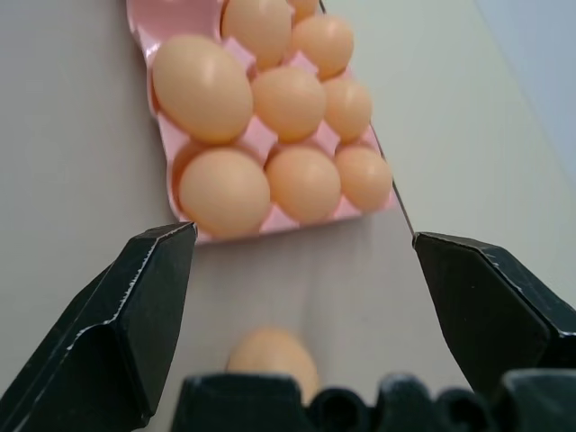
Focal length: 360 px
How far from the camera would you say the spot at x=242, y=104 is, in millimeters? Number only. 150
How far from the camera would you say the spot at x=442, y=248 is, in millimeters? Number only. 86
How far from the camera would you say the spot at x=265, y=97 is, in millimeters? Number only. 171
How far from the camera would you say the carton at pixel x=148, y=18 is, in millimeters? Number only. 160
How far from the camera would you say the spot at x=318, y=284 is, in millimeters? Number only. 187
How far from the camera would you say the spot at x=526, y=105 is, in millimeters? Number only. 469
